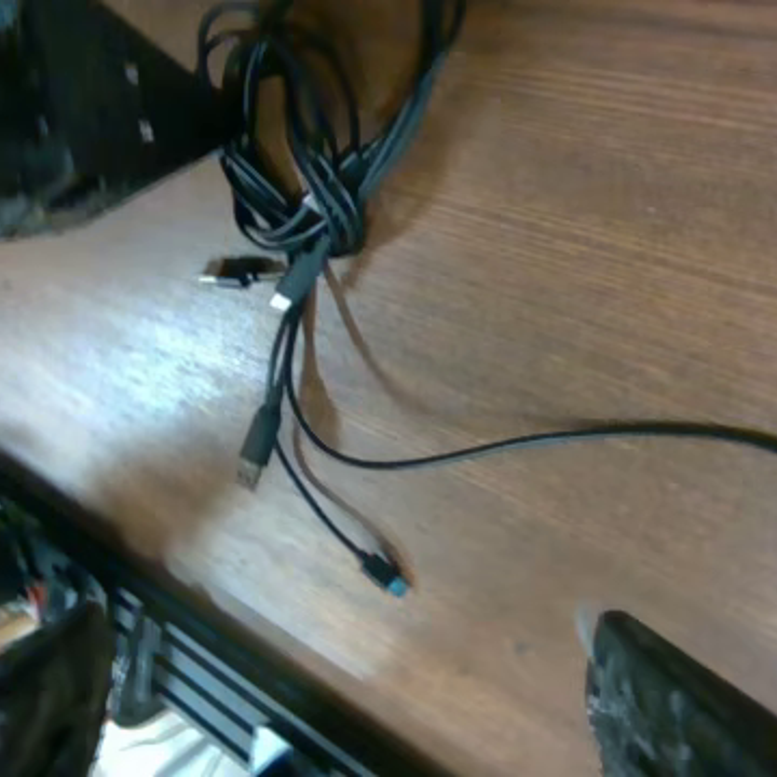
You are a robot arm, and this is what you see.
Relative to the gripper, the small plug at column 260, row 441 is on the left.
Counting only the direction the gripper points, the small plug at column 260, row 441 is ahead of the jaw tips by 0.230 metres.
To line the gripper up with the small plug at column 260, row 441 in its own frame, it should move 0.049 metres left and 0.096 metres down.
